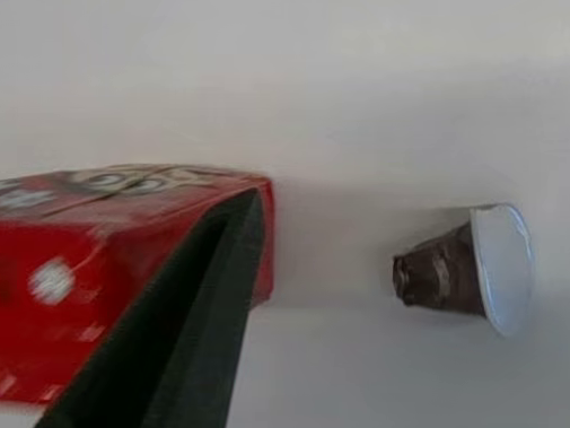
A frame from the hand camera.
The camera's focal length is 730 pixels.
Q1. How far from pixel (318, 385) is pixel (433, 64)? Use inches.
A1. 3.7 inches

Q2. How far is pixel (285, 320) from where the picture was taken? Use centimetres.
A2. 20.8 centimetres

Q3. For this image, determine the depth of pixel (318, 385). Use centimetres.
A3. 20.7 centimetres

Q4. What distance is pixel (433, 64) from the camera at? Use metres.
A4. 0.193 metres

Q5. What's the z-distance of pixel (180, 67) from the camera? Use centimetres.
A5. 20.7 centimetres

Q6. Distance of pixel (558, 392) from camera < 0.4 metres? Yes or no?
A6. yes

